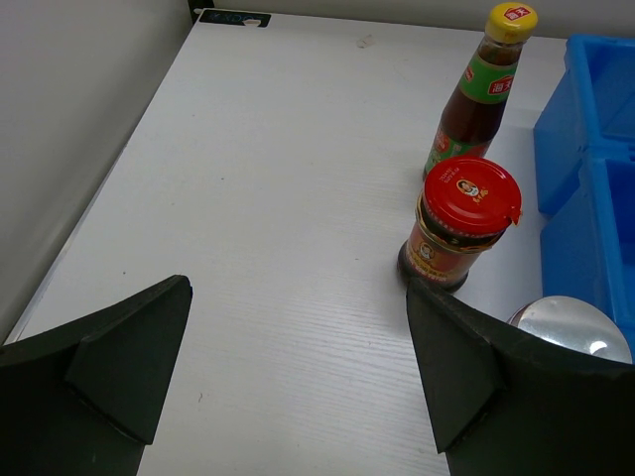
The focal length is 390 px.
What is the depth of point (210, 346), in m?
0.357
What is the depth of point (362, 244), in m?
0.403
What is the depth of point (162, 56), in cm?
59.5
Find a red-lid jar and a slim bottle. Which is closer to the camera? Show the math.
Red-lid jar: at (468, 203), depth ≈ 26.1 cm
Slim bottle: at (474, 108), depth ≈ 32.9 cm
Compare the depths: 26.1 < 32.9
Closer: red-lid jar
